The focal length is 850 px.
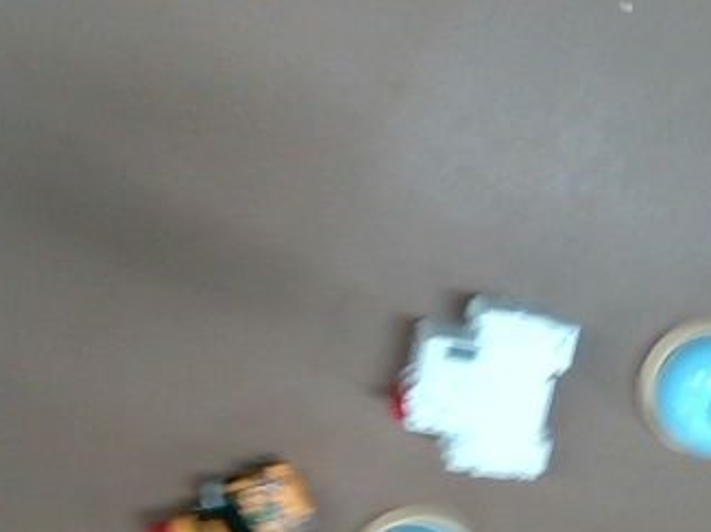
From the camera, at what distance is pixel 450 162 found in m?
0.398

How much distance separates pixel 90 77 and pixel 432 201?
0.168m

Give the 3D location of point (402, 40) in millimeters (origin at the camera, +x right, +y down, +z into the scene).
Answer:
(21, -101, 388)

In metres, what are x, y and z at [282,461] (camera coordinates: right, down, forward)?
(-0.037, 0.100, 0.424)

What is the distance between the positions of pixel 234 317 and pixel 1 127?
0.461 ft

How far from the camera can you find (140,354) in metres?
0.412

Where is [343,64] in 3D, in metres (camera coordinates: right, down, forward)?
(-0.006, -0.091, 0.389)

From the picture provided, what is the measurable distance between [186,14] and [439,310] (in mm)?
181

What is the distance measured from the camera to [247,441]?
422 mm

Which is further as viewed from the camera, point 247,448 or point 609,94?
point 247,448

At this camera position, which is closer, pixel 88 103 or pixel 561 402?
pixel 88 103

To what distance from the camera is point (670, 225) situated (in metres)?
0.406

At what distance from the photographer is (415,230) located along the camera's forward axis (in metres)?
0.404

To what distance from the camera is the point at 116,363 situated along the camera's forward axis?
413mm

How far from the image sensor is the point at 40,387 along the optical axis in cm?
41.4

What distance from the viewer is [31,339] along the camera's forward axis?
0.410 m

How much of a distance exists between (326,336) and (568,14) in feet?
0.608

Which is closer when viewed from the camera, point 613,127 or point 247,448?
point 613,127

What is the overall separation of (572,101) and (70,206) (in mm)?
239

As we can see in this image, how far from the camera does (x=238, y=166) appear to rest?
397 millimetres

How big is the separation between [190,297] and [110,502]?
0.389 feet
